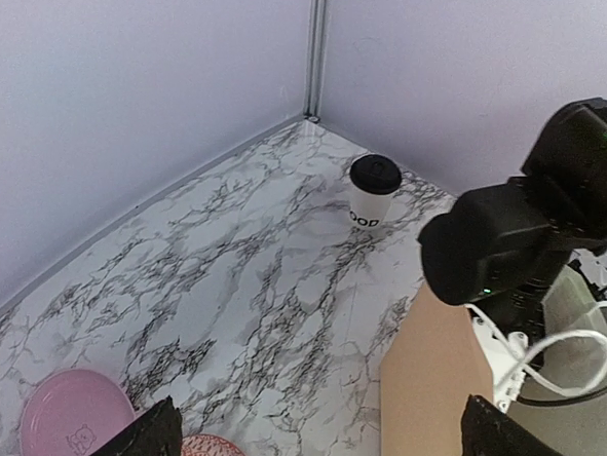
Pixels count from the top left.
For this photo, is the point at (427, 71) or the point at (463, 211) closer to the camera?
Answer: the point at (463, 211)
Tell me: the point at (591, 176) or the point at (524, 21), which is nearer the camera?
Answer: the point at (591, 176)
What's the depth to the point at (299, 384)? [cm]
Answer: roughly 43.6 cm
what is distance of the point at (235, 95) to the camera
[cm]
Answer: roughly 72.7 cm
